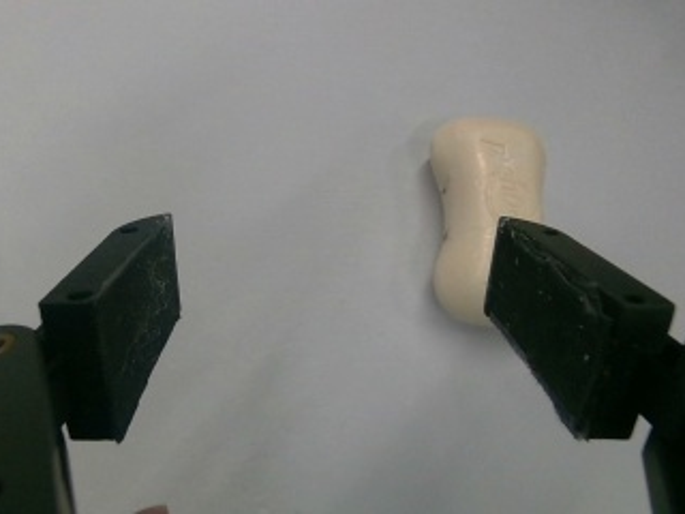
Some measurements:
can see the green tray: no
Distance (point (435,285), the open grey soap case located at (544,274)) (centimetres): no open grey soap case in view
